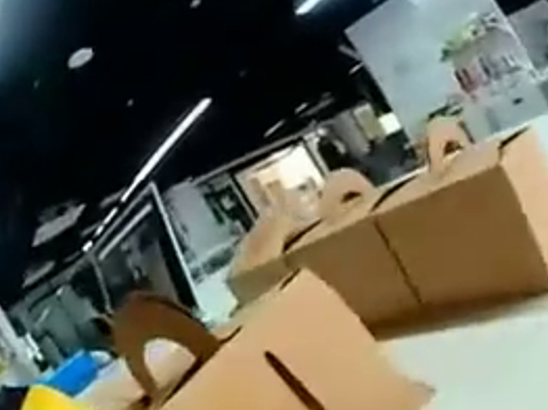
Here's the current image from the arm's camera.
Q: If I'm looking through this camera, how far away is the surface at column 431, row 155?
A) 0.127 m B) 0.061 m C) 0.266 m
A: C
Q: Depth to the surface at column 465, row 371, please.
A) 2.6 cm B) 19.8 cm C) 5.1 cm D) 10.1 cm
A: B
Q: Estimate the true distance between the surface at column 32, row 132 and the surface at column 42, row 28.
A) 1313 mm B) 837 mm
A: A
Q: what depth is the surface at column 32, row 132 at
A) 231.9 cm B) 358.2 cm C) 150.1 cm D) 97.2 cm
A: B
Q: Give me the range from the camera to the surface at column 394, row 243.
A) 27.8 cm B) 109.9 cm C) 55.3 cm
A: A
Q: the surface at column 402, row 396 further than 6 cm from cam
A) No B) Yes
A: B
